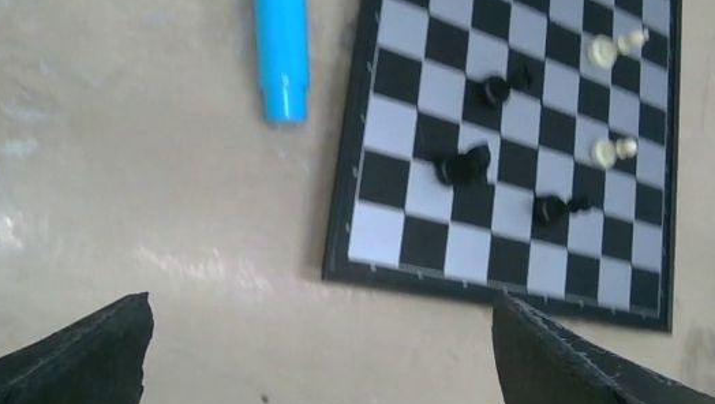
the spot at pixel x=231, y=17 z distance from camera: 367 millimetres
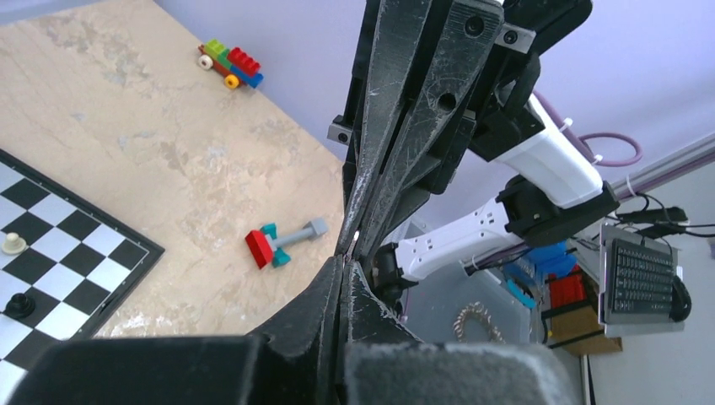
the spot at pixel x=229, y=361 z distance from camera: 33 millimetres
